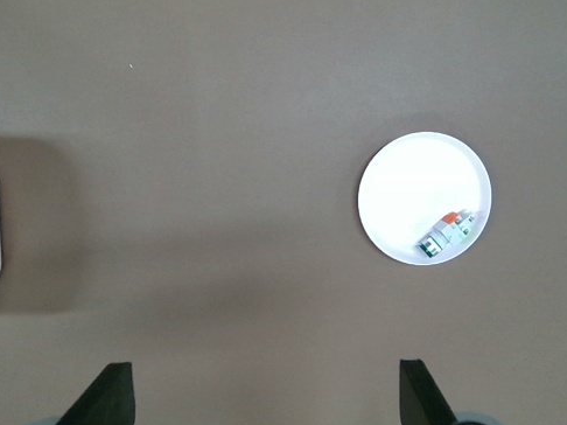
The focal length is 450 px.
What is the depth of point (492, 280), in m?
0.652
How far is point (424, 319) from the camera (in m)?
0.658
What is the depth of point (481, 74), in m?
0.618
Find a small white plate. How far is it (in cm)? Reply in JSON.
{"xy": [425, 176], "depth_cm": 62.8}
